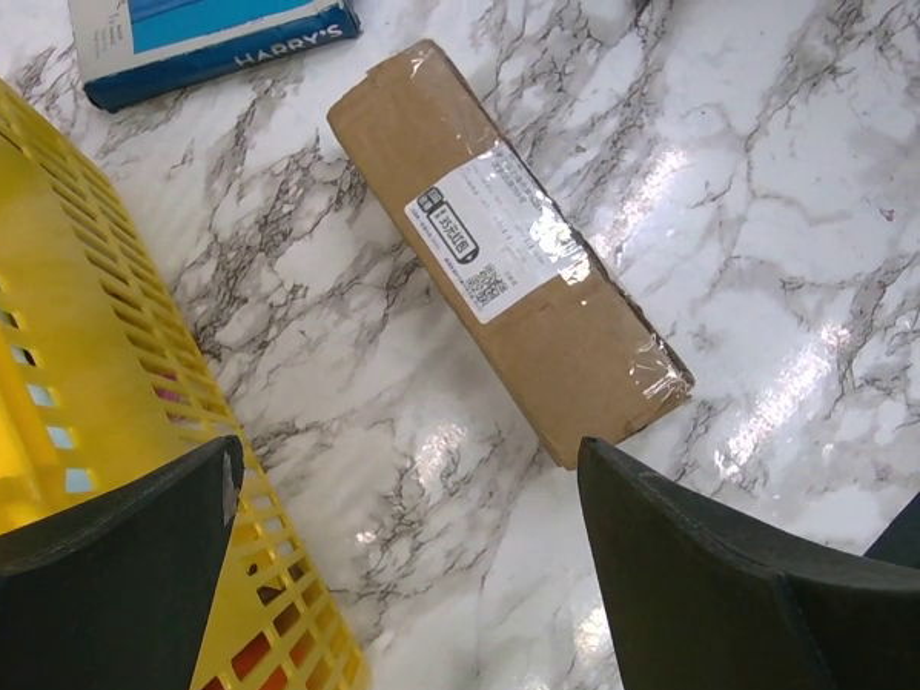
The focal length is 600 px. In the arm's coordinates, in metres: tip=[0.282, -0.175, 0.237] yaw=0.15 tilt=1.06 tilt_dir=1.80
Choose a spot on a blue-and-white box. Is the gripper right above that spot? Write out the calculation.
Blue-and-white box: pixel (143, 49)
Going straight down, the gripper lands at: (476, 471)
Gap right in the picture ≈ -0.216 m
Gap up in the picture ≈ 0.281 m
Picture right, in the arm's axes = (cos(yaw), sin(yaw)) = (cos(0.15), sin(0.15)) = (0.989, 0.149)
Picture up, in the arm's axes = (-sin(yaw), cos(yaw)) = (-0.149, 0.989)
Move = gap right * picture right + gap up * picture up = -0.216 * (0.989, 0.149) + 0.281 * (-0.149, 0.989) = (-0.255, 0.246) m
Goal = tip + move = (0.282, -0.175) + (-0.255, 0.246) = (0.027, 0.071) m
Distance to move = sqrt((-0.255)^2 + 0.246^2) = 0.354 m
Lined up (within 0.02 m)? 0.354 >= 0.02, so no
